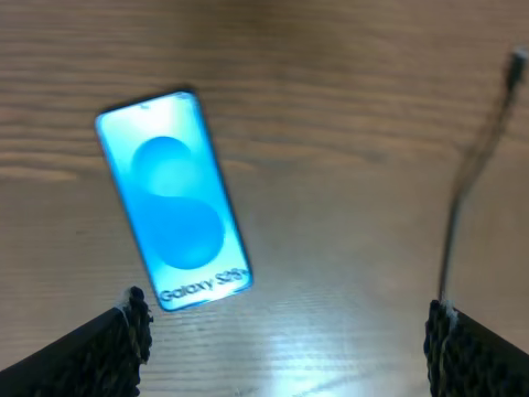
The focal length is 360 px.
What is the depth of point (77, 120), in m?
0.261
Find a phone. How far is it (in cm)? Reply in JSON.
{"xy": [153, 133], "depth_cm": 25.9}
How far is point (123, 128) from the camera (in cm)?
25.7
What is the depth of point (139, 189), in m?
0.261
